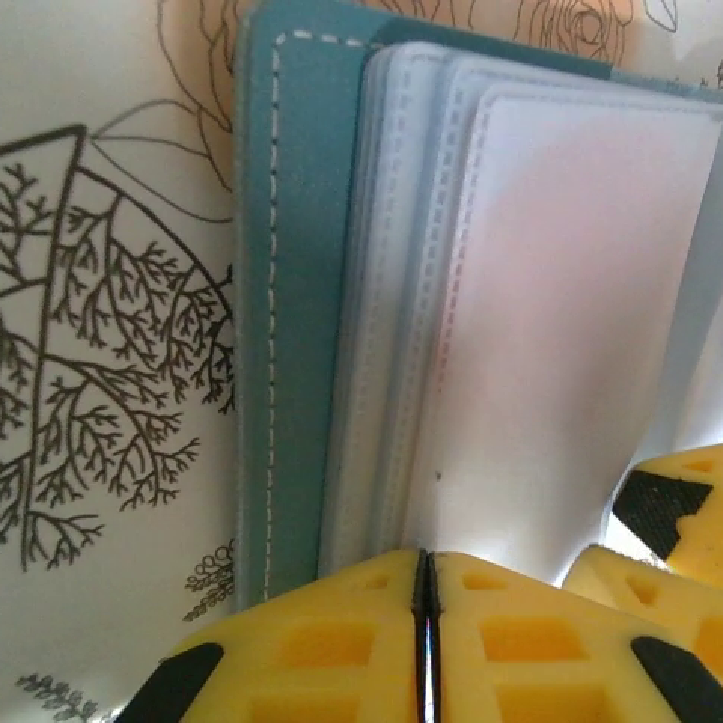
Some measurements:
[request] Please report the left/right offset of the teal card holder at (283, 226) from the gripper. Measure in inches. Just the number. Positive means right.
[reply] -0.6
